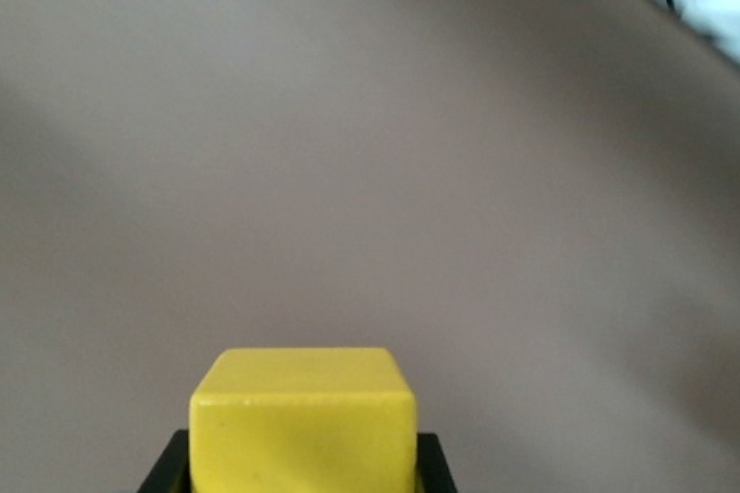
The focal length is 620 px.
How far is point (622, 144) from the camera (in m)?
0.528
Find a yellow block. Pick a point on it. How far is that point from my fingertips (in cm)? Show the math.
Where the fingertips would meet: at (311, 466), depth ≈ 16.4 cm
Yellow block: at (303, 431), depth ≈ 13.6 cm
Ahead = object depth - fingertip depth = 13.6 - 16.4 = -2.8 cm
Right of the fingertips ≈ 0.0 cm
Down from the fingertips ≈ -1.8 cm
Distance = √(ahead² + right² + down²) = √((-2.8)² + 0.0² + (-1.8)²) = 3.3 cm
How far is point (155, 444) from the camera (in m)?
0.544
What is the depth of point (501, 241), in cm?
53.3
